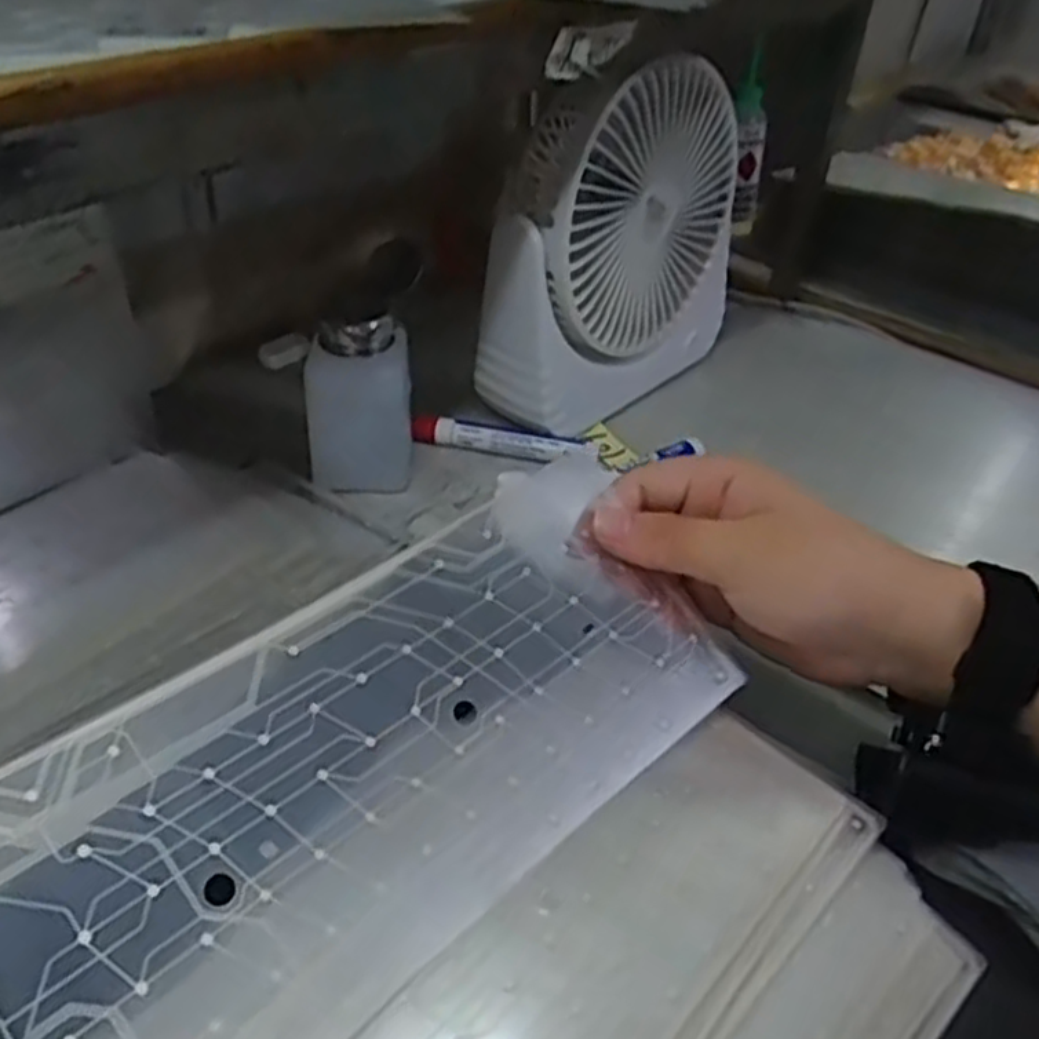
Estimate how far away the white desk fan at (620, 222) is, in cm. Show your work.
Endpoints: (630, 75), (585, 431)
Real size ~ 21.0 cm
Apparent size = sqrt((630 - 585)**2 + (431 - 75)**2) = 359 px
Focal length ~ 920 px
Distance from the camera = focal length * real size / apparent size = 920 * 21.0 / 359 = 53.8 cm
